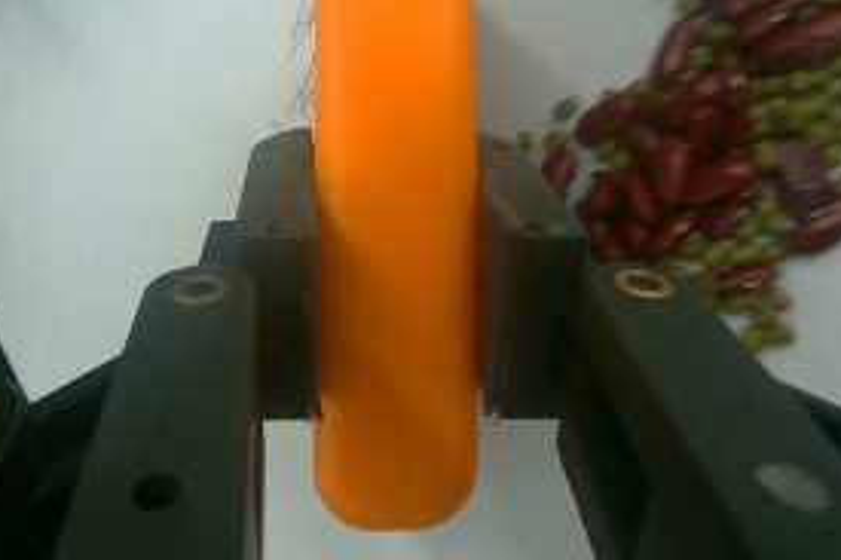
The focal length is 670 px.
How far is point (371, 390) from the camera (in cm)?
8.7
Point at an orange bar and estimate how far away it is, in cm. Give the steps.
Pixel: (392, 13)
Edges: (316, 177), (475, 177)
Span in pixels = 475 - 316 = 159 px
Real span ≈ 2.1 cm
Depth = focal length × real span / span in pixels = 670 × 2.1 / 159 = 8.8 cm
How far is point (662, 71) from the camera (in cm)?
14.3
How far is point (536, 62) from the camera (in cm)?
16.1
